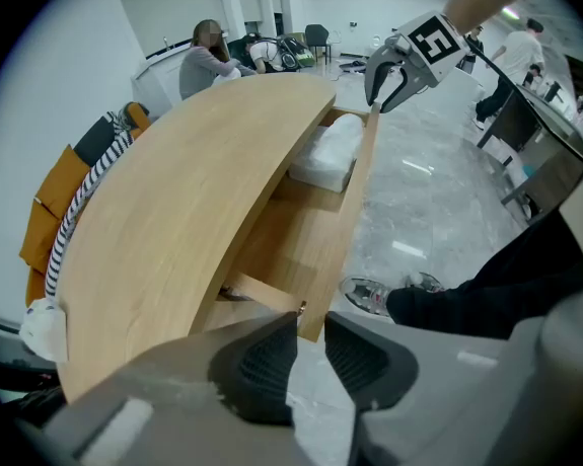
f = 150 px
Estimate the camera's range to the spot at pixel (393, 109). A rough figure will do. Around 97 cm
How far is the spot at pixel (287, 121) located from the spot at pixel (390, 208)? A rough figure will do. Around 59 cm
The spot at pixel (365, 308) — depth? A rough figure will do. Around 40 cm
